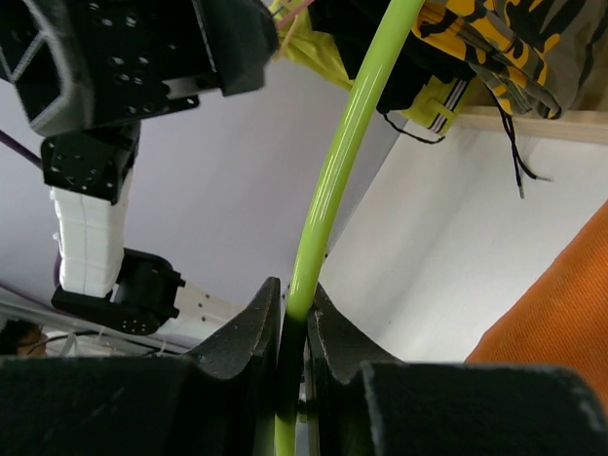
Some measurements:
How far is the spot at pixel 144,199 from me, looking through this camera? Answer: 0.763 m
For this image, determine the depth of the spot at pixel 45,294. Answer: 0.767 m
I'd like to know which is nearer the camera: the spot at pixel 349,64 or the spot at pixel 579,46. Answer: the spot at pixel 579,46
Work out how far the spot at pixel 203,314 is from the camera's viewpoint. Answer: 0.516 m
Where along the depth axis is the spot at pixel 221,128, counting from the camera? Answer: 0.764 m
